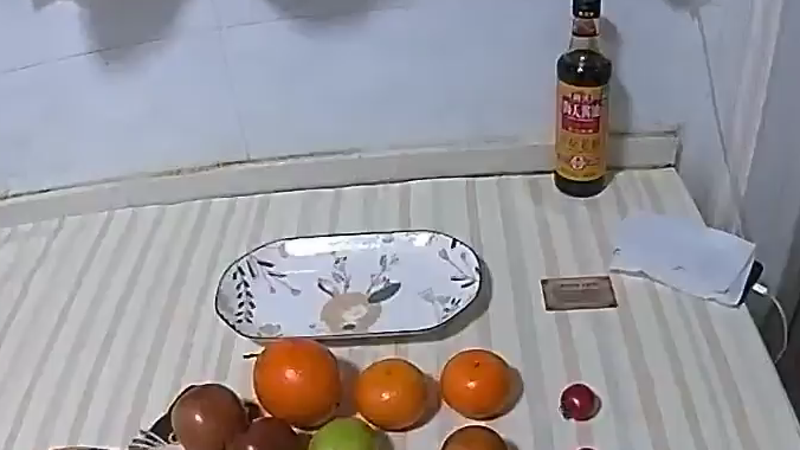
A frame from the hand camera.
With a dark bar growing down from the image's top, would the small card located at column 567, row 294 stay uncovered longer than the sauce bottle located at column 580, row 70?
Yes.
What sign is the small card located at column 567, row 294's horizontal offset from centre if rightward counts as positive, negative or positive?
Positive.
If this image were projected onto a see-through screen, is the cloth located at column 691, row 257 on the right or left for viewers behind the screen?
Left.
